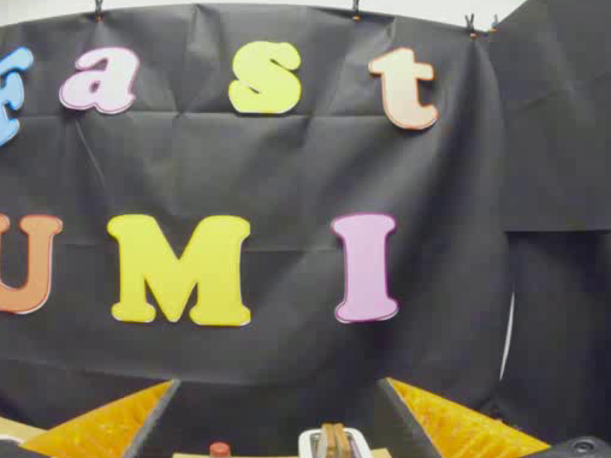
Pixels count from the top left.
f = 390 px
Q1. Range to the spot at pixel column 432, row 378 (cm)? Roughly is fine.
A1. 94 cm.

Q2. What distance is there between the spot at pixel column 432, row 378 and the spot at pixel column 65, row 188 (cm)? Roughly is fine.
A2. 113 cm.

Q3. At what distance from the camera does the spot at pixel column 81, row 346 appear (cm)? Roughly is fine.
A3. 83 cm.

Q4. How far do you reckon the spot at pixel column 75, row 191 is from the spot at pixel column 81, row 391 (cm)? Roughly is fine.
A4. 61 cm.

